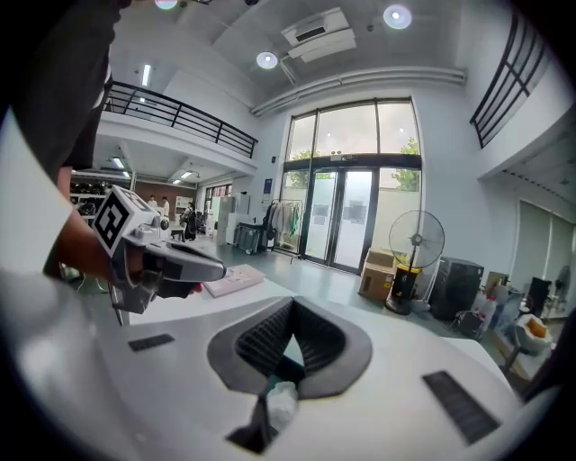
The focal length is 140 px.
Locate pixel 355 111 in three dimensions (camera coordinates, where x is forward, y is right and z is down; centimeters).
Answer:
(284.4, 169.3, -323.8)

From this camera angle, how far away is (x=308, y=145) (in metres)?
3.629

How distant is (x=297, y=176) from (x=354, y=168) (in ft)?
5.276

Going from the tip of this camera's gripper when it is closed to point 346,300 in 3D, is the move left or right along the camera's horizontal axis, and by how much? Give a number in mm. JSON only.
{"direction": "right", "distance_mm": 842}

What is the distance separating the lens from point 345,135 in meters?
3.033

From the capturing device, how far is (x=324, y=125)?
131.88 inches

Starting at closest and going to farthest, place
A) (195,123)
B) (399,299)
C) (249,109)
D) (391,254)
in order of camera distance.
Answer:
(399,299)
(391,254)
(195,123)
(249,109)

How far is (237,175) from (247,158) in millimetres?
1143

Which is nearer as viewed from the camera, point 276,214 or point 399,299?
point 399,299

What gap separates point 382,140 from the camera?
2.542 m

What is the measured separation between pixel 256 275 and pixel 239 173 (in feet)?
15.781

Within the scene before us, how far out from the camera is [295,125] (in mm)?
3910

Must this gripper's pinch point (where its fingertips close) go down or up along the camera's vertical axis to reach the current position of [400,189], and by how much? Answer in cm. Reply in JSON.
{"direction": "up", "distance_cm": 89.0}

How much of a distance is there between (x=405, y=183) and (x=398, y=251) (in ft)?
4.857

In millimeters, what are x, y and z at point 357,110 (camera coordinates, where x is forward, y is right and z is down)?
(2798, 1757, -3245)

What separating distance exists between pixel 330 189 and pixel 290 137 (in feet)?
7.774

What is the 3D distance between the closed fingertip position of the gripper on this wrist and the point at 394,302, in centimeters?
257.2

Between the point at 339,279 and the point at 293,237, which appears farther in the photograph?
the point at 293,237

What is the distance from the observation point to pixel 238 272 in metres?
0.627

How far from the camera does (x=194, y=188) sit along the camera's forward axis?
657.9 centimetres

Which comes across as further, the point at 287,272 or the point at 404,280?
the point at 287,272

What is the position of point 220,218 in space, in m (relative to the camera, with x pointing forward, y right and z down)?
(4.639, -2.672, -0.384)

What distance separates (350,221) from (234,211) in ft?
12.249

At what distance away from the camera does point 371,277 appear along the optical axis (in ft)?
6.383

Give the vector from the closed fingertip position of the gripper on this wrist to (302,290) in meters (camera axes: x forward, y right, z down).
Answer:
(2.016, 0.162, 0.966)

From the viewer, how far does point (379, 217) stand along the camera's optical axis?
2657 millimetres

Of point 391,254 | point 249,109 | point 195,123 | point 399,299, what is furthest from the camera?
point 249,109
